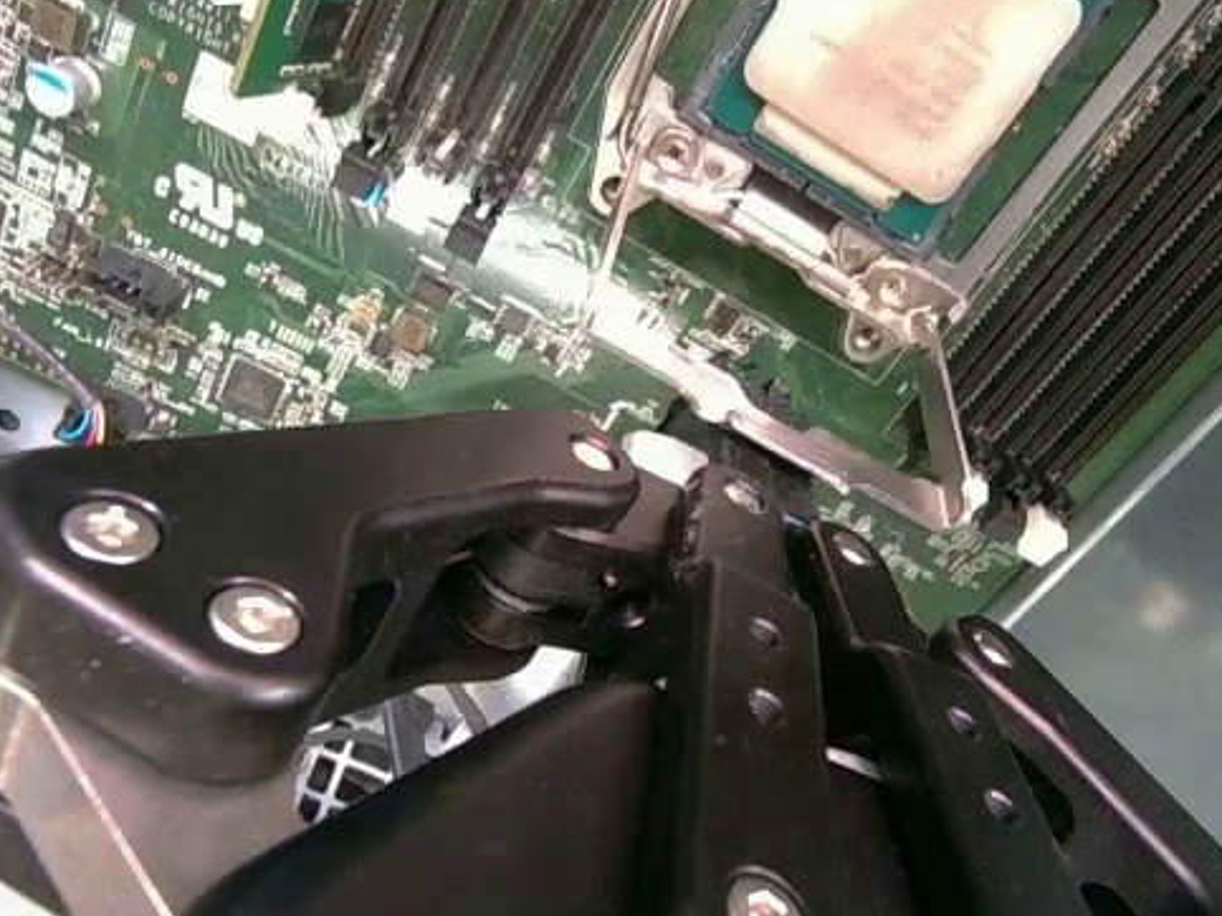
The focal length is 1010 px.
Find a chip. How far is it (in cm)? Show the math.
Position in the image: (249, 390)
Edges: (223, 377), (277, 404)
Size in the image = sqrt((277 - 223)^2 + (404 - 377)^2) = 60 px
True size ≈ 1.2 cm
Depth = focal length * true size / size in the image = 1010 * 1.2 / 60 = 20.2 cm
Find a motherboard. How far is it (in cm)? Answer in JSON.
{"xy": [917, 180], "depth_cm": 17.0}
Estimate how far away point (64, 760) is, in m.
0.06
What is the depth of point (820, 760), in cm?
8.0
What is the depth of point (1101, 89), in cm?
16.7
